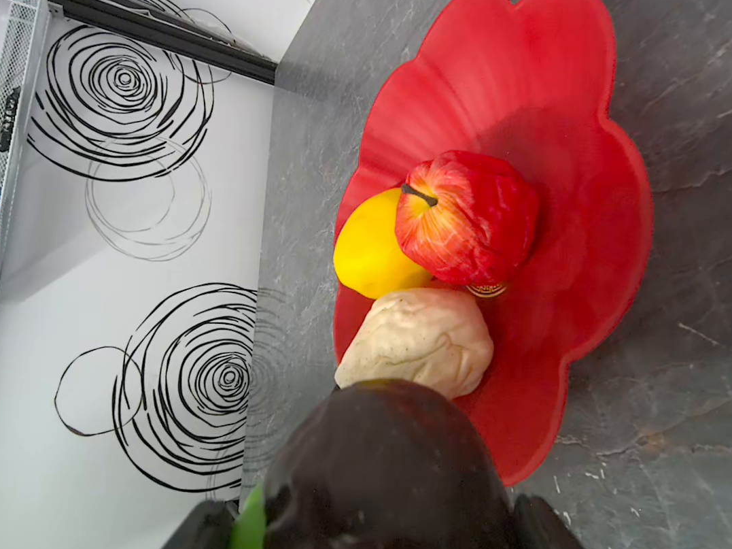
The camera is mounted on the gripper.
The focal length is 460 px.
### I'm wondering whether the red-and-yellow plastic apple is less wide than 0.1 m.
Yes

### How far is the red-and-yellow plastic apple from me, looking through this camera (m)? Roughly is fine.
Around 0.22 m

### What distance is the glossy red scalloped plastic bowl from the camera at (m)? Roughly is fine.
Around 0.27 m

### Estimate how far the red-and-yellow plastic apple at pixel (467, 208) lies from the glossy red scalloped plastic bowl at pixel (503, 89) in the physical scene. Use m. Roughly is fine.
Around 0.10 m

